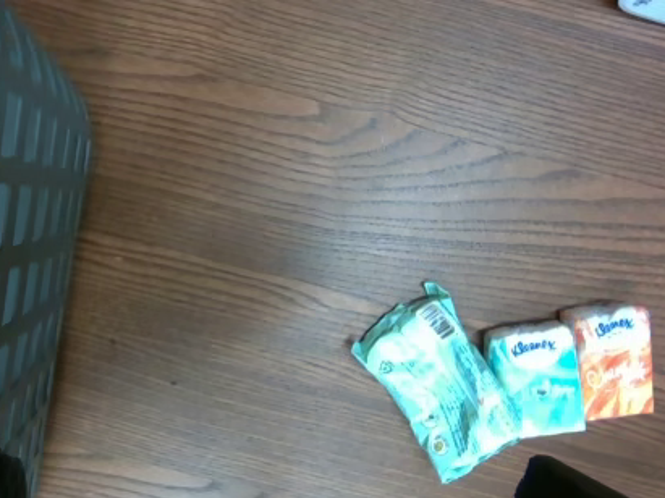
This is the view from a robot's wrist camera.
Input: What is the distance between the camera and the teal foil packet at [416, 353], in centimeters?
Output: Roughly 35.8 cm from the viewpoint.
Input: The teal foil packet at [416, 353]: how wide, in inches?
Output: I'd put it at 2.5 in.
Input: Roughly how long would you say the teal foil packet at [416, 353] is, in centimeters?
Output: It measures roughly 11.6 cm.
